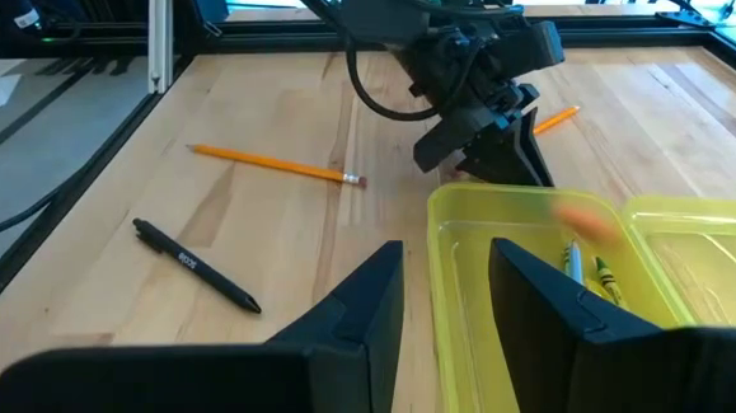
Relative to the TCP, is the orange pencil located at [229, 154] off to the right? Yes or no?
No

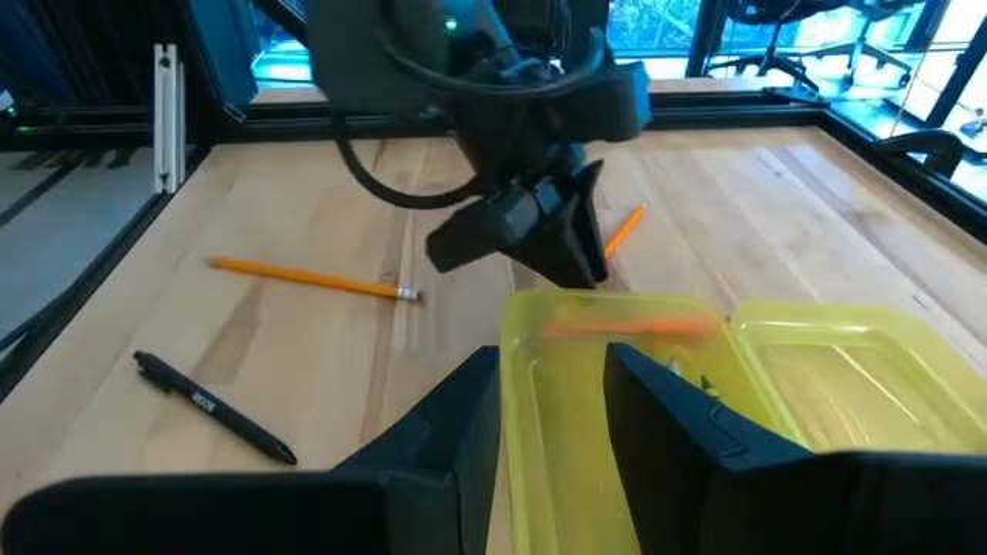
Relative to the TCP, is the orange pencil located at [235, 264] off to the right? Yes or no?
No

